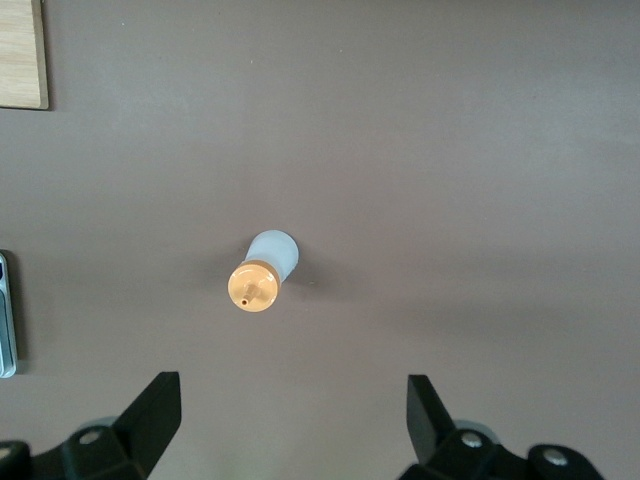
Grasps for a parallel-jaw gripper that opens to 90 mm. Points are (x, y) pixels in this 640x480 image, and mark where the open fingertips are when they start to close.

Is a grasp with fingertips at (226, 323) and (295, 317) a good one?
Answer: No

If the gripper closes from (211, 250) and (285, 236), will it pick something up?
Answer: No

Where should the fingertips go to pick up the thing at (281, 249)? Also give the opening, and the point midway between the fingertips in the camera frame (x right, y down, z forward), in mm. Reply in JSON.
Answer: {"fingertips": [[228, 262], [287, 297]], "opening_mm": 74, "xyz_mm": [-70, 42, 421]}

